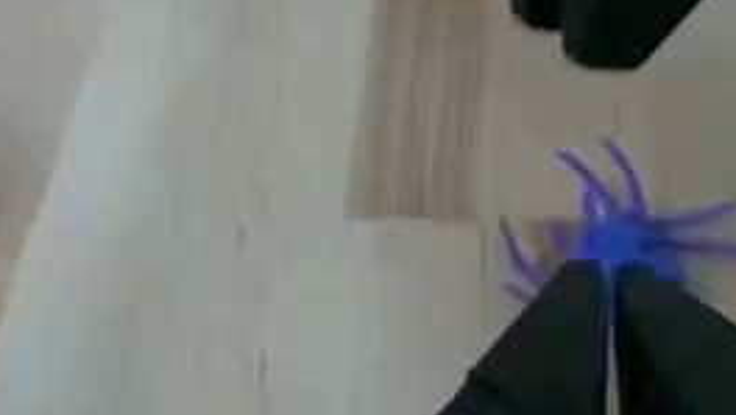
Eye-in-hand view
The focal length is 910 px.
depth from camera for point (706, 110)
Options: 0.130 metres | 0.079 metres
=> 0.130 metres
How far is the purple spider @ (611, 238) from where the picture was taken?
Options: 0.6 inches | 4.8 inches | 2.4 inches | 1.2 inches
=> 4.8 inches
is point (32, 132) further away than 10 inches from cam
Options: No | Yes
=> No
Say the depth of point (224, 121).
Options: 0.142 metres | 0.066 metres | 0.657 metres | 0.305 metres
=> 0.142 metres
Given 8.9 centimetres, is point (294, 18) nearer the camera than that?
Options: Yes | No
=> No
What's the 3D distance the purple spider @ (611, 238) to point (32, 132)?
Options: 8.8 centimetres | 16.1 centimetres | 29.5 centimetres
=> 8.8 centimetres
